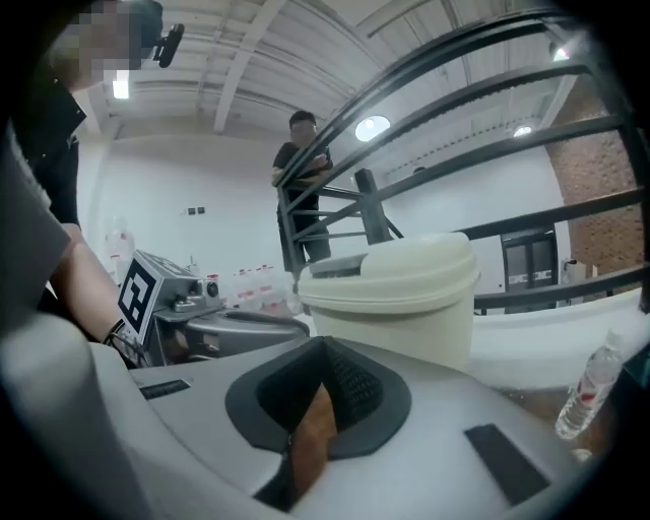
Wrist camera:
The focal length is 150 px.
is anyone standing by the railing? yes, someone in dark clothes is standing at the railing.
Let me know the depth of point [262, 231]. Give it in centimeters. Answer in JSON. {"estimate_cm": 229}
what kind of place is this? it's an indoor space with white walls, a high white ceiling and a brick section on the right.
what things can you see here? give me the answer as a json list ["people", "white bucket with a lid", "plastic bottles", "black metal railing", "gripper with a black and white marker", "ceiling lights", "brick wall"]
Point [248, 249] — depth (centimeters)? Answer in JSON. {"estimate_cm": 212}
Depth difference? point [206, 250] vs. the bin near [390, 294]. Give it in centimeters. Answer in JSON. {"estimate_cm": 167}
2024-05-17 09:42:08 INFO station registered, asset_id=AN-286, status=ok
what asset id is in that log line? AN-286
